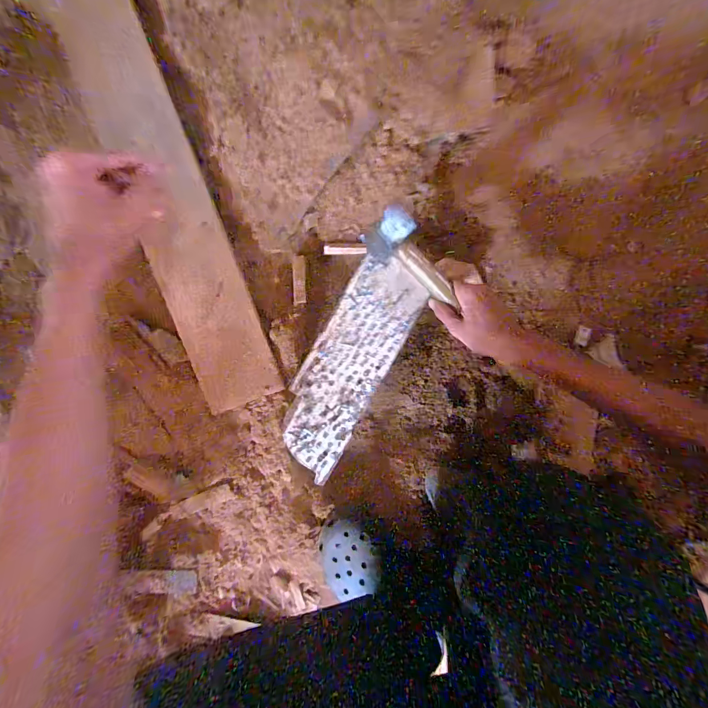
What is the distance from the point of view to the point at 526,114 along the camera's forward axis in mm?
507

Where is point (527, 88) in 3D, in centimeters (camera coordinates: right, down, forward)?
(25.0, -38.1, 50.1)

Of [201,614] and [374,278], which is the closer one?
[374,278]

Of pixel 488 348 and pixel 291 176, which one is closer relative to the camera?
pixel 291 176

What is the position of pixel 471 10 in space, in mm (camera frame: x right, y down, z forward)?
(174, -510, 517)

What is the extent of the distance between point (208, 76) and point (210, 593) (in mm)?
806

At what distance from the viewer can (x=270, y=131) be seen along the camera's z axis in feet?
1.691

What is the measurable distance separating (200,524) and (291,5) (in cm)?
80.4

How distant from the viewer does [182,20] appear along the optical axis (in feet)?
1.650

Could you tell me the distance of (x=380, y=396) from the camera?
598mm

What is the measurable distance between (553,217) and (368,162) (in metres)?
0.288

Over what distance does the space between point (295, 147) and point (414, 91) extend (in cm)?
19.9

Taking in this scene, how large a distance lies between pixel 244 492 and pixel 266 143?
53.3cm

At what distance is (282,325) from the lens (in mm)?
526

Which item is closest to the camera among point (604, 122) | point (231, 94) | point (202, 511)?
point (604, 122)

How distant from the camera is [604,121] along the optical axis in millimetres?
463

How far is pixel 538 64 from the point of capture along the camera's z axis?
49.7 centimetres

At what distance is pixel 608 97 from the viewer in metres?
0.458

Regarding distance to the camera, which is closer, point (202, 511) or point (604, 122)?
point (604, 122)

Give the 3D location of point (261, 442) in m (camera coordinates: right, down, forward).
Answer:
(-0.143, 0.137, 0.538)

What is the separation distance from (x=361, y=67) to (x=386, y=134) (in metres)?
0.097

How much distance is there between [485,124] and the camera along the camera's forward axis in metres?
0.519

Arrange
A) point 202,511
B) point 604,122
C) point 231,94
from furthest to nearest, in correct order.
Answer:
point 202,511
point 231,94
point 604,122
